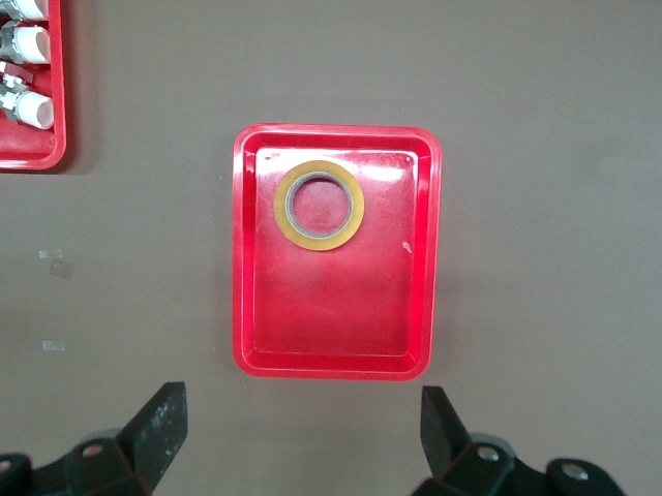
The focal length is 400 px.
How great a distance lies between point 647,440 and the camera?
0.57 metres

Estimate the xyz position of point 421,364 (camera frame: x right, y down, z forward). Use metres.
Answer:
(0.118, 0.154, 0.537)

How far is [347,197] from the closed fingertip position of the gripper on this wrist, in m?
0.40

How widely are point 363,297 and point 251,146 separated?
0.25 m

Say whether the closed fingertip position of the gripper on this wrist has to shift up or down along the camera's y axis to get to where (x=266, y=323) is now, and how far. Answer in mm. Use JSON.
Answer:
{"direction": "down", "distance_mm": 43}

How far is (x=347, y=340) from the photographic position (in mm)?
559

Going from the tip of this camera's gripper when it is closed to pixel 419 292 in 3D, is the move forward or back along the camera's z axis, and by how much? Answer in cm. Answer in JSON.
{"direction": "forward", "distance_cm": 37.3}

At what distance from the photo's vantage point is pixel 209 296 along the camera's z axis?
0.56 m

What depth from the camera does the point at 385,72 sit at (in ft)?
1.72

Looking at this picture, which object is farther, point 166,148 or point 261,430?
point 261,430

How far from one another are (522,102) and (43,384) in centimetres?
77.5

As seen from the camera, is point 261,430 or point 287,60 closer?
point 287,60

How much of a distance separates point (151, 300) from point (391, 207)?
35.7 cm

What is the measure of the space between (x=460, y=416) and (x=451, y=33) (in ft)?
1.73

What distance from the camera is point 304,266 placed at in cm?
55.0

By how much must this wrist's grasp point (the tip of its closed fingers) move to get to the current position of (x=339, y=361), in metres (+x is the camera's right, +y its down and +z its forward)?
(0.019, 0.094, 0.389)

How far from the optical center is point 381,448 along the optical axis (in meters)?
0.58

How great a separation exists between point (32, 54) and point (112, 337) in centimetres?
37.7

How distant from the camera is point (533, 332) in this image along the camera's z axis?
55.8cm

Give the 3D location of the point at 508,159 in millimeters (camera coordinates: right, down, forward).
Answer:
(235, -121, 535)

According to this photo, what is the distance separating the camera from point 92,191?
543 millimetres

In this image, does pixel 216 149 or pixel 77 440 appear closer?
pixel 216 149

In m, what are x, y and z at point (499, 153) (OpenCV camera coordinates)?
(0.222, -0.129, 0.534)

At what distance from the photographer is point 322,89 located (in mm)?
528
